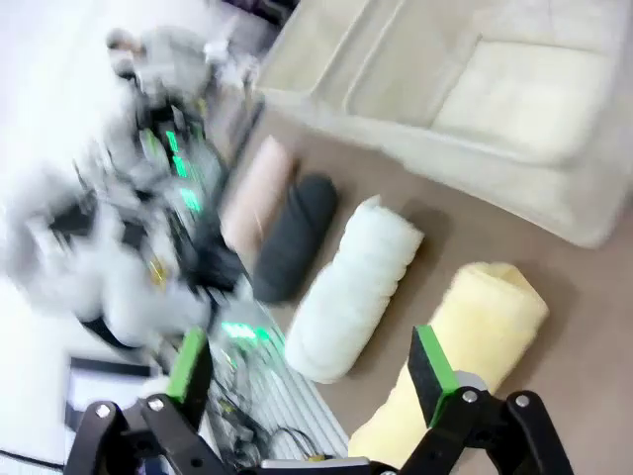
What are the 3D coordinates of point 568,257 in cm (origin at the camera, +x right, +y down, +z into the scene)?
(21.1, 1.1, 24.9)

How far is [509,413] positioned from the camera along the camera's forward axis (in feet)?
0.301

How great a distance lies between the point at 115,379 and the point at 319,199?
1.068 m

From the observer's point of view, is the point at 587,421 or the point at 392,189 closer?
the point at 587,421

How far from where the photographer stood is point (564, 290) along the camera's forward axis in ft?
0.804

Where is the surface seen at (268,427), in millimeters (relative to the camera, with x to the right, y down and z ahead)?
(-119, 448, 790)

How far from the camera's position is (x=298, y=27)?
604 millimetres

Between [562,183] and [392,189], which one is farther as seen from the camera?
[392,189]

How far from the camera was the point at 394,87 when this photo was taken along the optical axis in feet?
1.300

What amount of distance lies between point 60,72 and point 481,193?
3.670m

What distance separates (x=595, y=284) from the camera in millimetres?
222

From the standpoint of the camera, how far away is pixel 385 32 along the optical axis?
0.363 meters

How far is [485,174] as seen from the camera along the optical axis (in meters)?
0.246

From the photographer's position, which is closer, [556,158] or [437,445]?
[437,445]

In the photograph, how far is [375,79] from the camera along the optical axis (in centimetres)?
38.5

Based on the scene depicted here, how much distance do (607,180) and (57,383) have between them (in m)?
3.382

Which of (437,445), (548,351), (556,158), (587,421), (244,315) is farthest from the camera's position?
(244,315)

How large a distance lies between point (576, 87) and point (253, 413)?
947 mm

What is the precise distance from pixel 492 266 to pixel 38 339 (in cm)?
348.5

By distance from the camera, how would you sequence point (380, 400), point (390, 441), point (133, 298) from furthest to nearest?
point (133, 298)
point (380, 400)
point (390, 441)

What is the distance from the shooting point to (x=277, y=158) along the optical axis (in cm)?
65.5

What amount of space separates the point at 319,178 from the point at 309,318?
0.737 ft

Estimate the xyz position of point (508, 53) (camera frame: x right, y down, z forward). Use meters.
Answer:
(0.231, -0.230, 0.342)
